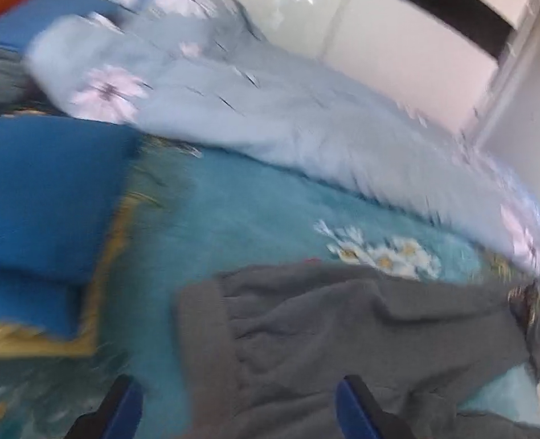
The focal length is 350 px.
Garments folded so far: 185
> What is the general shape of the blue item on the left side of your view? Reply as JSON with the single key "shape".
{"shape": "rectangular"}
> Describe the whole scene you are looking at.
A dark grey piece of clothing or fabric lies on a teal surface with a floral print, which looks like bedding. Blue fabric items sit on the left, and a rumpled light blue cover with pink flowers stretches across the back. The view is slightly blurry, and two gripper tips show at the bottom edge.
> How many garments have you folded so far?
I have folded 185 garments so far.
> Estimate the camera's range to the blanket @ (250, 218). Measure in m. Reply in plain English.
The blanket @ (250, 218) sits about 0.44 m away.
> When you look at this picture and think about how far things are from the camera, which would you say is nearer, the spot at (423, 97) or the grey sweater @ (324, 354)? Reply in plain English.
The grey sweater @ (324, 354) is closest.
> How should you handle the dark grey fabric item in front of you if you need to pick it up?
Pinch a raised fold of the soft fabric and lift slowly so that you don't drag the sheet beneath it.
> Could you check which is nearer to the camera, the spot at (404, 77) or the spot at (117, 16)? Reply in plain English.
I'd say the spot at (117, 16).
